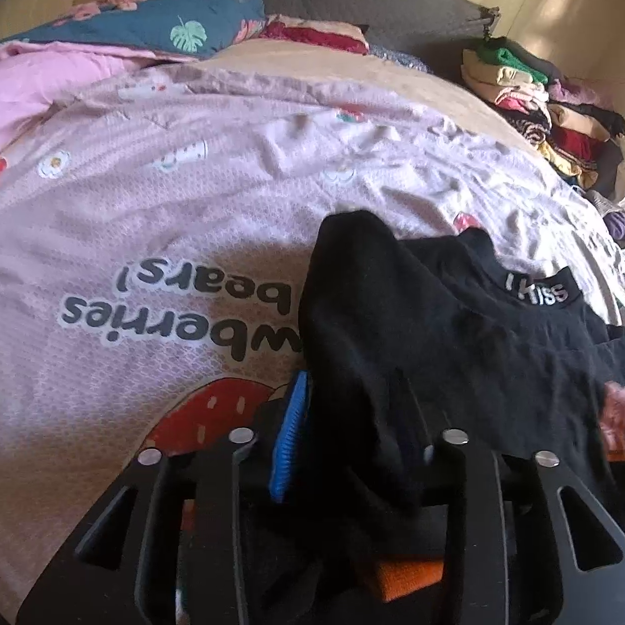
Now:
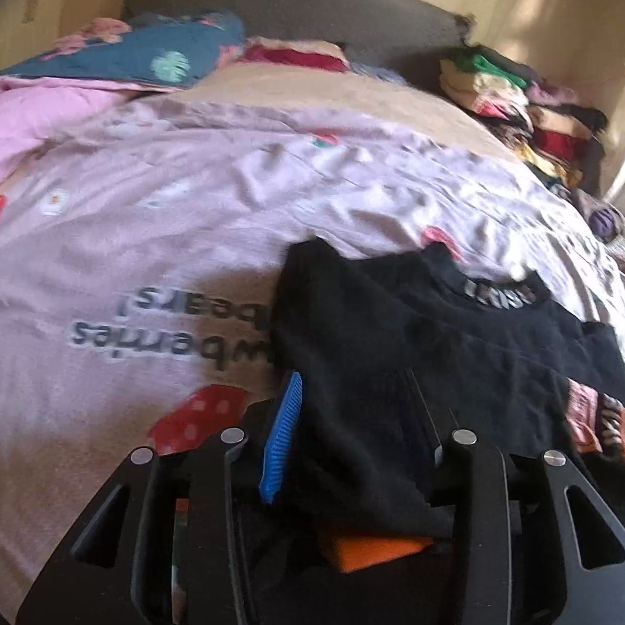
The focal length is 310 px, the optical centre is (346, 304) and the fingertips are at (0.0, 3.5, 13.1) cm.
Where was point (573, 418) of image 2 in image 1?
[606, 425]
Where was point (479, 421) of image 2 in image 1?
[523, 427]
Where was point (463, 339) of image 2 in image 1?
[508, 336]
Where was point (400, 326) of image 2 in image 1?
[447, 315]
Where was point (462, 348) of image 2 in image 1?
[507, 345]
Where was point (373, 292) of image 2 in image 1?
[420, 274]
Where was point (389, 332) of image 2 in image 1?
[434, 321]
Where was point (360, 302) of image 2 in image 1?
[405, 285]
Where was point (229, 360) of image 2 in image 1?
[247, 348]
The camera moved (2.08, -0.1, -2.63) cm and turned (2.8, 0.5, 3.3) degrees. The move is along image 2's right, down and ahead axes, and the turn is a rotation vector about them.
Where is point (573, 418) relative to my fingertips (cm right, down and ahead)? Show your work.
Same point in image 1: (606, 425)
Lens distortion: too large to triangulate
Depth ~ 17.9 cm
Right of the camera ~ 17.5 cm
Down from the camera ~ 8.8 cm
From the fingertips = (right, down, depth) - fingertips = (17.5, 8.8, 17.9) - (0.0, 3.5, 13.1) = (17.5, 5.3, 4.8) cm
Between the fingers? no
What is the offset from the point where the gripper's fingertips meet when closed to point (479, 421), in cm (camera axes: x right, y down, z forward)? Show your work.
Same point in image 1: (523, 427)
Lens distortion: too large to triangulate
Depth ~ 17.0 cm
Right of the camera ~ 8.3 cm
Down from the camera ~ 7.3 cm
From the fingertips = (right, down, depth) - fingertips = (8.3, 7.3, 17.0) - (0.0, 3.5, 13.1) = (8.3, 3.8, 3.9) cm
Between the fingers? no
